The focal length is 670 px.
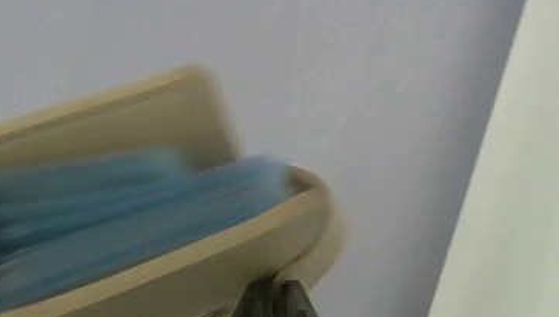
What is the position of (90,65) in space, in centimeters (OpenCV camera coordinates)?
(-17.2, -8.4, 61.6)

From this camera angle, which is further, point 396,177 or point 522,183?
point 396,177

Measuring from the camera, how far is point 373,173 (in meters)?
0.691

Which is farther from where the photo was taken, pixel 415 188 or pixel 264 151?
pixel 415 188

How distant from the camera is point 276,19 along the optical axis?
25.79 inches

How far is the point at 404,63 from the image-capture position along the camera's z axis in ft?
2.268

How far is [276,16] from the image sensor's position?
655mm

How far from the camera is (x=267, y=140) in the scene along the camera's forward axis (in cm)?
66.1

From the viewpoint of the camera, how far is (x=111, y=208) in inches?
4.67

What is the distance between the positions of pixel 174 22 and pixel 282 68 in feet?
0.365

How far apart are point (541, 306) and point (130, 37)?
1.395ft

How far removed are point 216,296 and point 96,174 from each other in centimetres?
3.4

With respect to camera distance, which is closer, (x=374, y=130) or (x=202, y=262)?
(x=202, y=262)

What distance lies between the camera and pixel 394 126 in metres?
0.694

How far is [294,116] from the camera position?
2.186 ft

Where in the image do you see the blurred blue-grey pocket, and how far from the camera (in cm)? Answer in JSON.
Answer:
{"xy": [77, 223], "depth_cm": 11.8}

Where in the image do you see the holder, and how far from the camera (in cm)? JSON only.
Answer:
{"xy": [94, 310], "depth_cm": 11.3}

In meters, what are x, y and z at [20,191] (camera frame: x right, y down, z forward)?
(-0.046, 0.006, 0.117)

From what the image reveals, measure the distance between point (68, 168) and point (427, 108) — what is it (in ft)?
2.017
